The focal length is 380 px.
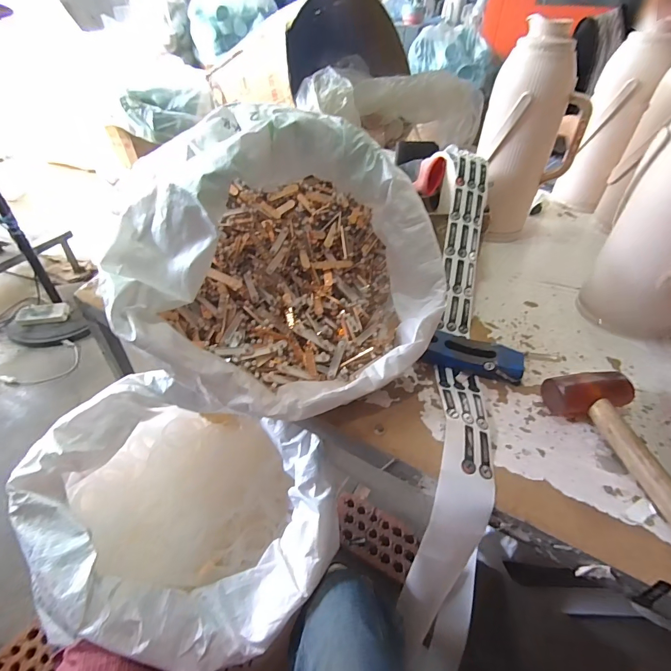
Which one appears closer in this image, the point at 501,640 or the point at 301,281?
the point at 301,281

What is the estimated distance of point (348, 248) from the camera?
1.845ft

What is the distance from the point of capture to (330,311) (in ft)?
1.672

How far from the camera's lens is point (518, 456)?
419mm

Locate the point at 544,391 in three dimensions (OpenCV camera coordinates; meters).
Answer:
(0.261, 0.070, 0.470)

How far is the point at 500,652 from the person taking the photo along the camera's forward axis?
2.423 ft

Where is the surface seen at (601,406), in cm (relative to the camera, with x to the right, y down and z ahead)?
(30.7, 8.2, 43.5)

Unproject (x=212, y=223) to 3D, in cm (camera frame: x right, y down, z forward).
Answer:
(-13.3, -12.1, 40.7)

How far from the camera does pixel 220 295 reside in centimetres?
49.1

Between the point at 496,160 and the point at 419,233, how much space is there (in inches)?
14.41

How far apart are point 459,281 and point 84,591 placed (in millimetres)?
620

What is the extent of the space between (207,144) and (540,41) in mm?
579

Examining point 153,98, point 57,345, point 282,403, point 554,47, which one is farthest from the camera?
point 153,98

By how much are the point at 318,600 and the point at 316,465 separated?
0.158m

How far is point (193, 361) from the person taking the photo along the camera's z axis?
1.268 ft

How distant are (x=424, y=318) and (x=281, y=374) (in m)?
0.190

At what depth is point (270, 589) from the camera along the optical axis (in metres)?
0.491

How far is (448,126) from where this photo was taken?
1721 millimetres

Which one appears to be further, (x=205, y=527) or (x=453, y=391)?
(x=205, y=527)

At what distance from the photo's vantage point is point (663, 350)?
1.912ft

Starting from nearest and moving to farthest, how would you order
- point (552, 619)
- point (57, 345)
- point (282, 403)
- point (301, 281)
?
point (282, 403)
point (301, 281)
point (552, 619)
point (57, 345)

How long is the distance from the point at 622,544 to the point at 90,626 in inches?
21.65

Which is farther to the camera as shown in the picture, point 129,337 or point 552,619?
point 552,619
